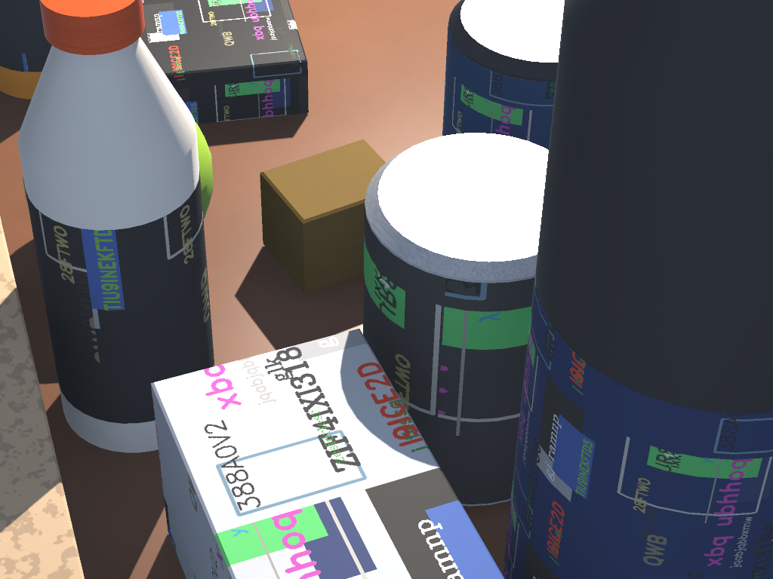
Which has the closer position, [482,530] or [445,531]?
[445,531]

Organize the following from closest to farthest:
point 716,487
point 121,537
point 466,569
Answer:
point 716,487
point 466,569
point 121,537

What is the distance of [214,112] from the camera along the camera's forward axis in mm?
699

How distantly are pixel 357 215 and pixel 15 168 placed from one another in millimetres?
168

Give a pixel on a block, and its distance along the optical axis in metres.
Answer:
(318, 214), 0.594 metres

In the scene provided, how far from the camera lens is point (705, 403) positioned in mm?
354

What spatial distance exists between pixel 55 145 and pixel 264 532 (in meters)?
0.136

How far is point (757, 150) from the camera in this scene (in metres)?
0.307

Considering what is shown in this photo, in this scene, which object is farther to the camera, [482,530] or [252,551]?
[482,530]

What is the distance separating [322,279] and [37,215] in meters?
0.150

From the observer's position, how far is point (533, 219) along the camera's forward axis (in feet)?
1.572

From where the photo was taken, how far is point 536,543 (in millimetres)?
422

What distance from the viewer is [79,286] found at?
50.2cm

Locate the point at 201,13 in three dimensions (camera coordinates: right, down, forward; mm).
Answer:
(-86, -128, 719)

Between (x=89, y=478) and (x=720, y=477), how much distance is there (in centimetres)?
25.3

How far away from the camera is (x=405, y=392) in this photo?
505mm

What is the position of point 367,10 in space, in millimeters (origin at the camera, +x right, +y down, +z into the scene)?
(-10, -140, 779)

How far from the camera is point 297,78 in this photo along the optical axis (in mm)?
696

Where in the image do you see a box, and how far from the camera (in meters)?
(229,56), 0.692 meters
